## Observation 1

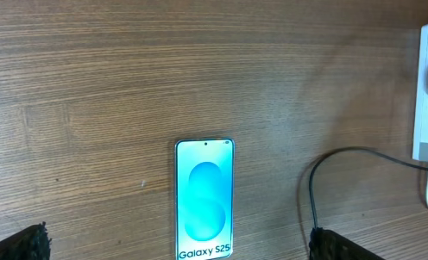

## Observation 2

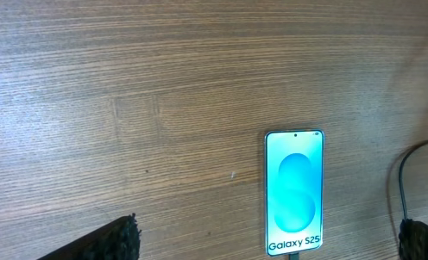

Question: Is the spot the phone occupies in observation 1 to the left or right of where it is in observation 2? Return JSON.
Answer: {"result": "left"}

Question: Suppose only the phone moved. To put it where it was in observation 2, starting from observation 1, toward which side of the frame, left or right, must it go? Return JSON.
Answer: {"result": "right"}

